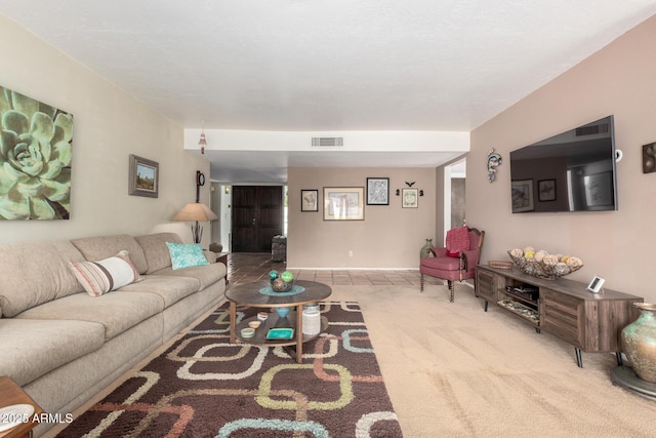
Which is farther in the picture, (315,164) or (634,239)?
(315,164)

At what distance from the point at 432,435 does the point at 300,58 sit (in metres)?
2.78

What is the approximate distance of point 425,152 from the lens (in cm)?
479

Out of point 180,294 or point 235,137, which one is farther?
point 235,137

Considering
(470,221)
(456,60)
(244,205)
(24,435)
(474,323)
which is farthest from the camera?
(244,205)

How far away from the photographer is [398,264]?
250 inches

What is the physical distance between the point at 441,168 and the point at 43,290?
6.04 m

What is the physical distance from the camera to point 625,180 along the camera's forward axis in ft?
7.16

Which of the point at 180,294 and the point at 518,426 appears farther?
the point at 180,294

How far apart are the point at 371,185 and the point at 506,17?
438cm

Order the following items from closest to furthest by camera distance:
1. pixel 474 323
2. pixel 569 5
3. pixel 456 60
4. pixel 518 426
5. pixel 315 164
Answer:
pixel 518 426 < pixel 569 5 < pixel 456 60 < pixel 474 323 < pixel 315 164

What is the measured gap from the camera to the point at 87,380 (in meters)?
1.66

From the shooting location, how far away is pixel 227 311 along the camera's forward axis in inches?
130

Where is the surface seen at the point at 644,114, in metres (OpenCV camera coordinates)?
(2.19, -0.72, 2.06)

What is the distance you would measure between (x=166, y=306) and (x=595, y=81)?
13.1 ft

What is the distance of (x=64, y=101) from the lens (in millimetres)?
2529

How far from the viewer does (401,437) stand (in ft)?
4.64

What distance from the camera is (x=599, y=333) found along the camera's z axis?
2021 mm

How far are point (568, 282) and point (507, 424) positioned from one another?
156cm

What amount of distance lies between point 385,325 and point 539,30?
2712 millimetres

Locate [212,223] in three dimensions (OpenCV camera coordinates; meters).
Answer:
(-3.63, 0.13, 9.37)

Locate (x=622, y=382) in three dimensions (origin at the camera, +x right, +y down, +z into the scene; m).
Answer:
(1.82, 1.01, 1.84)

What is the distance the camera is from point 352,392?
1.77 m
